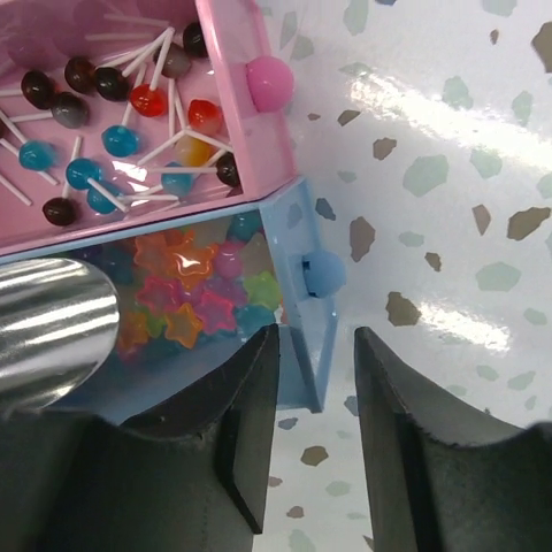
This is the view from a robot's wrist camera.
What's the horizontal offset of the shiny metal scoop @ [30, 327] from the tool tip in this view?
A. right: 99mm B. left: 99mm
B. left: 99mm
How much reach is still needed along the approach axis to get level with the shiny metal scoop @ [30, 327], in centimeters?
0.5cm
